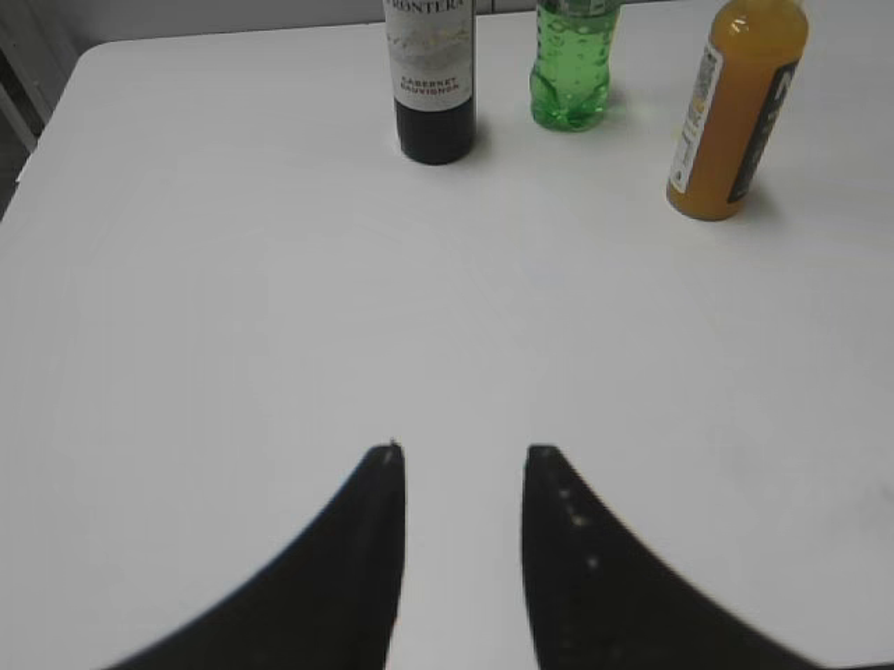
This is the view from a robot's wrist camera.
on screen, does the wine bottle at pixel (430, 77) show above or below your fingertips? In the camera image, the wine bottle at pixel (430, 77) is above the fingertips.
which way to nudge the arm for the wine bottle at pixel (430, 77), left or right Easy: left.
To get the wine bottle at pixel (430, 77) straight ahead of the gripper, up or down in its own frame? The gripper should go up.
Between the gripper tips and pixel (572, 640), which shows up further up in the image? The gripper tips are further up in the image.
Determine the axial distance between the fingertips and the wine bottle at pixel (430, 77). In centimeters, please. I'd say 41.6 centimeters.
